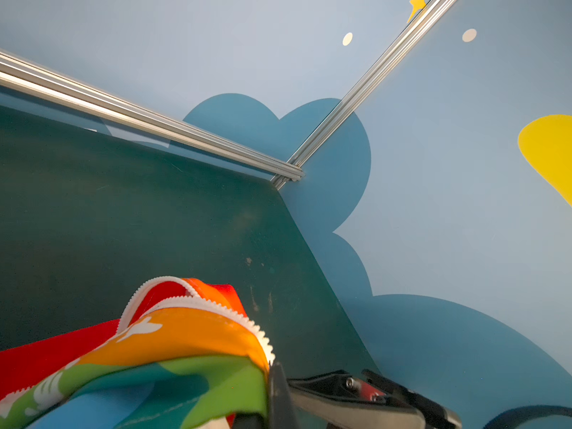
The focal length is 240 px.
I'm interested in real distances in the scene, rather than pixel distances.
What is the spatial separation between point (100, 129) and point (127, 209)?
0.166 meters

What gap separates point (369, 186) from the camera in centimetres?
72.2

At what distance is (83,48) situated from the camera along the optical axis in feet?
1.115

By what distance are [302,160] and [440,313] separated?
1.819 feet

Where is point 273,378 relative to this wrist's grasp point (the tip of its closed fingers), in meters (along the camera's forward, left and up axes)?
(-0.010, -0.005, 0.006)

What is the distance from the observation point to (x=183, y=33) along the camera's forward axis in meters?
0.398

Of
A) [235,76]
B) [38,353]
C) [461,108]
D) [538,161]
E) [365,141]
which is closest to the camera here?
[38,353]

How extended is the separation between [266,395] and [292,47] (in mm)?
587

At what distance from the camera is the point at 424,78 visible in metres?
0.660

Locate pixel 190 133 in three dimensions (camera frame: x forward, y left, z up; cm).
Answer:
(47.9, 19.5, 14.9)

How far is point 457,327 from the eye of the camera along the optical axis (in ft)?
1.955

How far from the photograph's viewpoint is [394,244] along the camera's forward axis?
0.680 meters

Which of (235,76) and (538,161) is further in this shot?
(538,161)

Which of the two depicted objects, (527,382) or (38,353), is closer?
(38,353)

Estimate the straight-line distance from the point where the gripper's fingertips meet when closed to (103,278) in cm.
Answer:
30.6

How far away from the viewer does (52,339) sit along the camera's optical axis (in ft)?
0.713

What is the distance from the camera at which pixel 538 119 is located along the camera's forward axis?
54.5cm

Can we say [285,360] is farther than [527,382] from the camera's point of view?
No

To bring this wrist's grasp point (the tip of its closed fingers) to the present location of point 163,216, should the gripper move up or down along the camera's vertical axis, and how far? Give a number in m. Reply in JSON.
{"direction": "up", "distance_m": 0.054}

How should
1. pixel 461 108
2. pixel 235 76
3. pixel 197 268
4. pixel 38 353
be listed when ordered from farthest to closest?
pixel 461 108 → pixel 235 76 → pixel 197 268 → pixel 38 353

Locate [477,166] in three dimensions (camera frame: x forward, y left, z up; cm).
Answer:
(59.4, -42.2, 9.5)

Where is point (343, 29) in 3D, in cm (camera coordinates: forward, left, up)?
(56.0, -11.7, 36.2)

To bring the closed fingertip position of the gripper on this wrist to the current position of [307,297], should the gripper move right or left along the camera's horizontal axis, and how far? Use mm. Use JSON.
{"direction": "right", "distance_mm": 62}

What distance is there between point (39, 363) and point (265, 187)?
2.110 feet

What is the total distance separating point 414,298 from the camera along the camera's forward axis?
2.123ft

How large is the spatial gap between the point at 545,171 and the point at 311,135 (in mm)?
517

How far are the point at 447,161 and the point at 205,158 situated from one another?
590 millimetres
